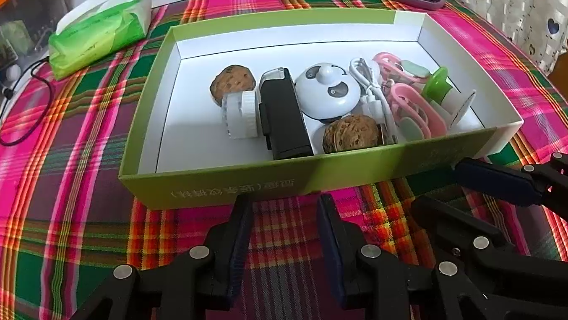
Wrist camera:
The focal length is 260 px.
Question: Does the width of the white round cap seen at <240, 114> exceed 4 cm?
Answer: No.

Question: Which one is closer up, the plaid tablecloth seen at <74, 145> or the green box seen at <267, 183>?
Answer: The green box.

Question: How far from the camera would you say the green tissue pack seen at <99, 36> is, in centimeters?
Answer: 22.1 cm.

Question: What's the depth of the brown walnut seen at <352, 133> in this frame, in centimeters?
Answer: 12.3 cm.

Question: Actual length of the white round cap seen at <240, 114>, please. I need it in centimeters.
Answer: 2.6 cm.

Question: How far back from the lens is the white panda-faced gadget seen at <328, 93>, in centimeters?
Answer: 15.2 cm.

